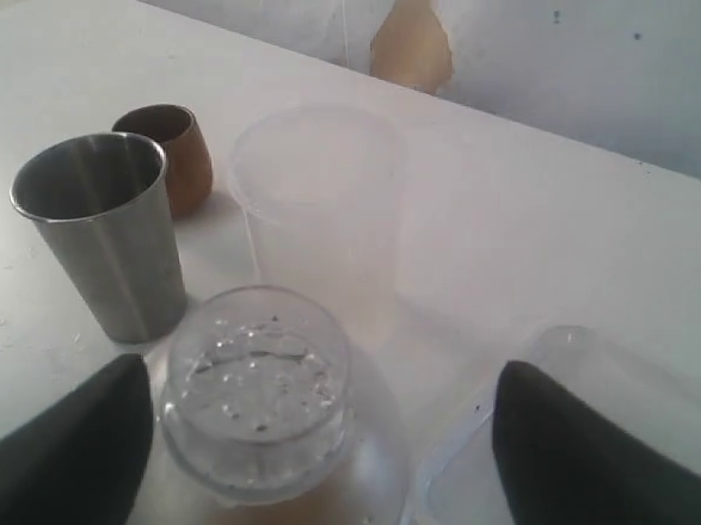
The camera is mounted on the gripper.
1. If a caption for this image read 'the frosted cup @ [303, 226] is on the left, the wooden cup @ [168, 124] is on the right', would the caption contain an error?
yes
2. If the wooden cup @ [168, 124] were pushed to the right in the image, would it end up nearer the photo's centre?
yes
3. Does the frosted cup @ [303, 226] fall short of being as close to the camera as the wooden cup @ [168, 124]?
no
